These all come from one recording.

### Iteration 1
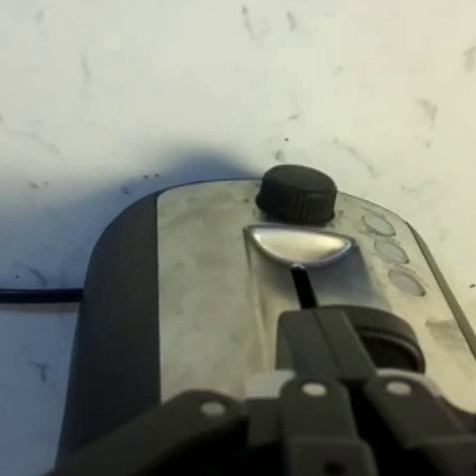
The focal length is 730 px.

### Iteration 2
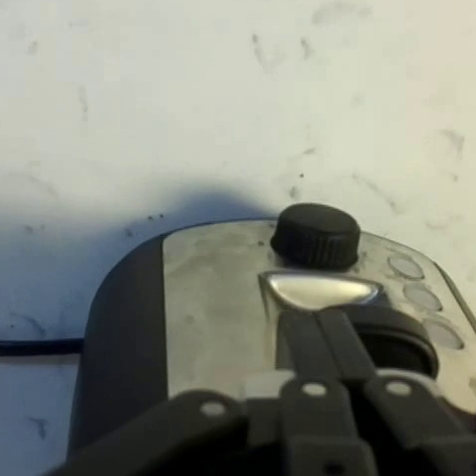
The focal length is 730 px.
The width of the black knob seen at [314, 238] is 2.7 centimetres.
